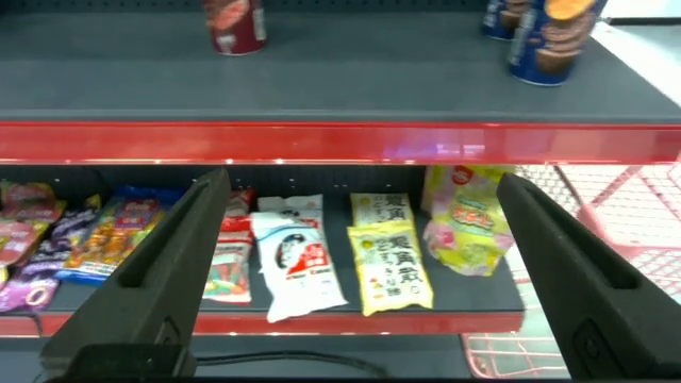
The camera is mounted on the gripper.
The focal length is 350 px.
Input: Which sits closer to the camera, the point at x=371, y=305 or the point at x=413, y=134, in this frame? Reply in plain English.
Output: Pretty sure it's the point at x=413, y=134.
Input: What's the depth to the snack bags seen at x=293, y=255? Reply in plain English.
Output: 24.0 inches from the camera.
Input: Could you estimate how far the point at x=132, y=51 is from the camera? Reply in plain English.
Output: It's roughly 16.3 inches from the lens.
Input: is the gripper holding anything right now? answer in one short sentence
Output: no, the gripper is open and empty.
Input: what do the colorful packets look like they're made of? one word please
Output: plastic
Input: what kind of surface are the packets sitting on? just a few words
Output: a dark shelf with red edging
